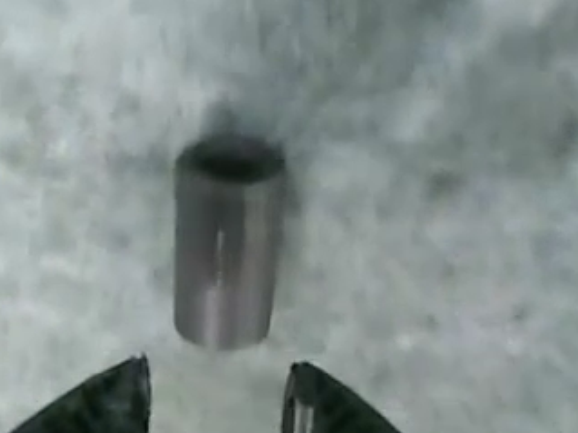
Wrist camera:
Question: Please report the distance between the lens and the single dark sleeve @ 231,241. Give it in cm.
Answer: 13.6 cm.

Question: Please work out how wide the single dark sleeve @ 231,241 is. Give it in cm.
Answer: 1.9 cm.

